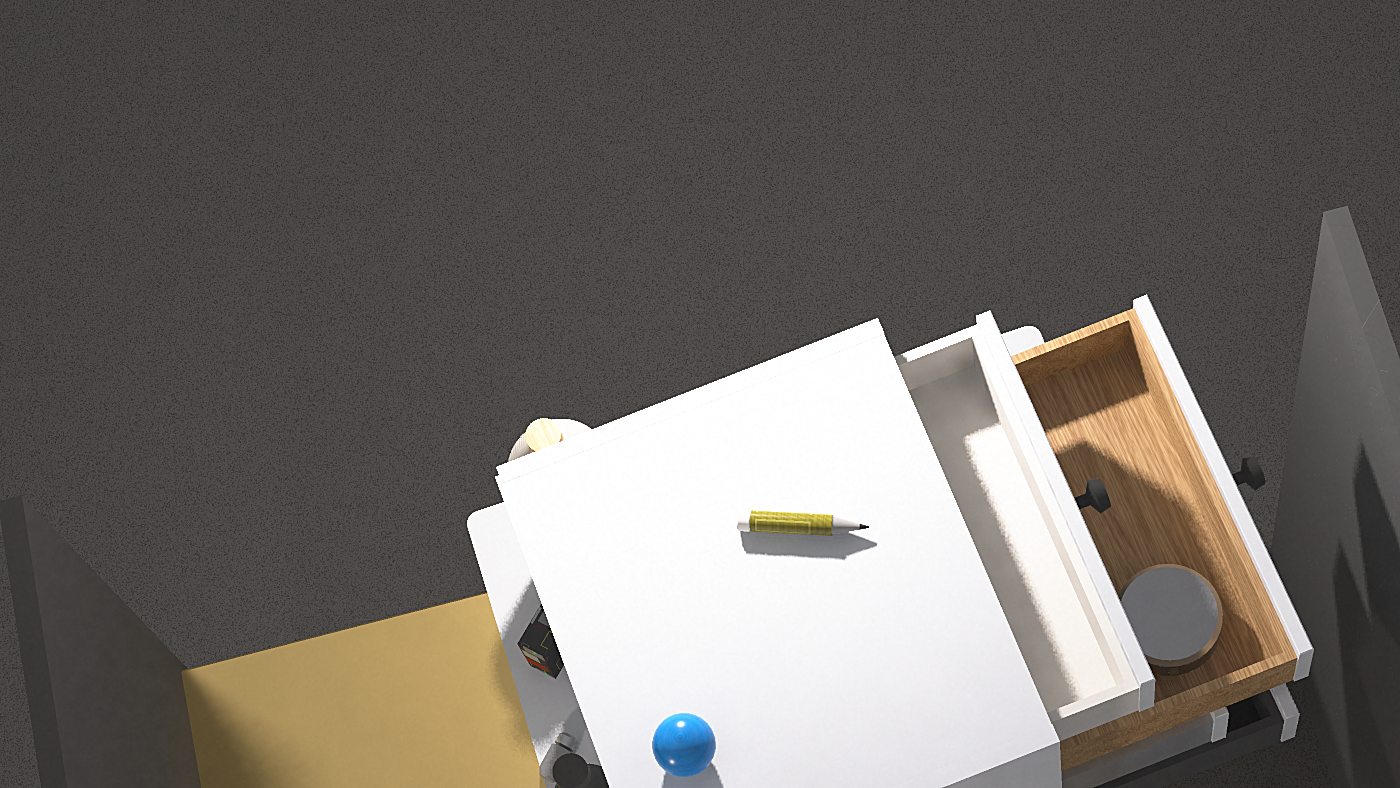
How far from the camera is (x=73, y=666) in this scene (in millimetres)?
2542

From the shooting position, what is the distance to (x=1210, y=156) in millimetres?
3671

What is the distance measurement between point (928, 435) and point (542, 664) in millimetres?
513

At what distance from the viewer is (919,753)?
7.682ft

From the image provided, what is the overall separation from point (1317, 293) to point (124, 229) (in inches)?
64.43

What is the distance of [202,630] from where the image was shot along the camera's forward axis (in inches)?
142.01

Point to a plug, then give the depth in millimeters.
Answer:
(554, 751), 2849 millimeters

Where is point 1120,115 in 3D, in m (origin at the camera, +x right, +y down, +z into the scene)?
(0.490, -0.325, 3.703)

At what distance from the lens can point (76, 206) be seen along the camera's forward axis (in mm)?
3822

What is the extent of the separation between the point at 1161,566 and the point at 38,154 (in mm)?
1821

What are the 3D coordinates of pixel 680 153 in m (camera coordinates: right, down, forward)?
(-0.023, -0.284, 3.753)

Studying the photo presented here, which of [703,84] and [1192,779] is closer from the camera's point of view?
[1192,779]

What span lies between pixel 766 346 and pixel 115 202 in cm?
81.6

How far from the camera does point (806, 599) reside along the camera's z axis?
7.856 ft

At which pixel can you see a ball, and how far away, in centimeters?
(683, 744), 231.7 centimeters

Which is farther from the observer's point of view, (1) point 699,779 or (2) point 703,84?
(2) point 703,84

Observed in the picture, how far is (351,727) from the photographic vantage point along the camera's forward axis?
2.903 metres

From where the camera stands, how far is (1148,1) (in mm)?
3752

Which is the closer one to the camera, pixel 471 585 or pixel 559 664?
pixel 559 664
